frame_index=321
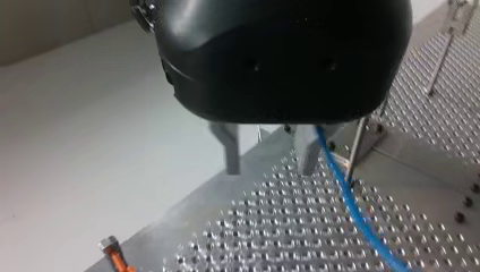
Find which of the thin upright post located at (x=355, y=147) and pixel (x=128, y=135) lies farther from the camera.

Pixel (x=128, y=135), I'd say.

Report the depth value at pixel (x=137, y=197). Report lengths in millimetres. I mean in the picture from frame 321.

1330mm.

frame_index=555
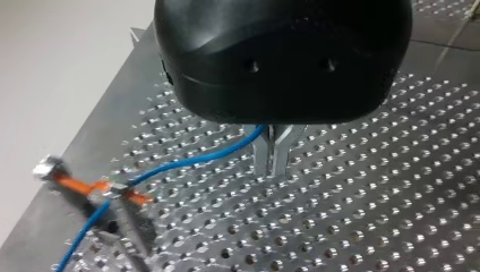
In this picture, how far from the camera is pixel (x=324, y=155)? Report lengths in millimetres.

The depth is 328mm.

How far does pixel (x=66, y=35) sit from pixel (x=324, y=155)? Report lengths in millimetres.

Somewhere around 348mm.

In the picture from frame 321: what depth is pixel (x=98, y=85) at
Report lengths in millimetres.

Maybe 1939mm.

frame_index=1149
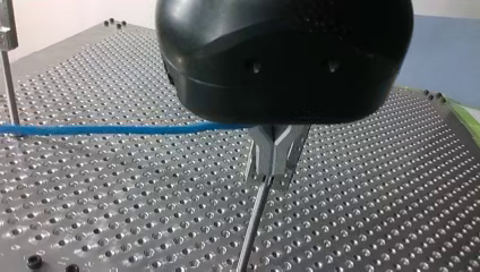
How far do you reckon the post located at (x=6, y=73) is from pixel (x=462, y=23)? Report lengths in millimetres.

Looks like 1309mm.

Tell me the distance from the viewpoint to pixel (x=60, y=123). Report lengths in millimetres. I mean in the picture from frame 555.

345mm, roughly.

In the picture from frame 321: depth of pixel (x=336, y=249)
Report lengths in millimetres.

Maybe 359mm.

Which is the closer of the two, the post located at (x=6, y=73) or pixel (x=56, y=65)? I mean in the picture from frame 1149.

That would be the post located at (x=6, y=73).

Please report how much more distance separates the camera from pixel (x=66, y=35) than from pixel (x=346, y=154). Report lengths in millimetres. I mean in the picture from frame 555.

Close to 101mm.

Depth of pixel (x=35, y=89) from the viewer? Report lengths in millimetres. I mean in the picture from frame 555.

Roughly 372mm from the viewpoint.

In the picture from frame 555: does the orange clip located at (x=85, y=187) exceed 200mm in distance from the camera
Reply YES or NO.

NO.

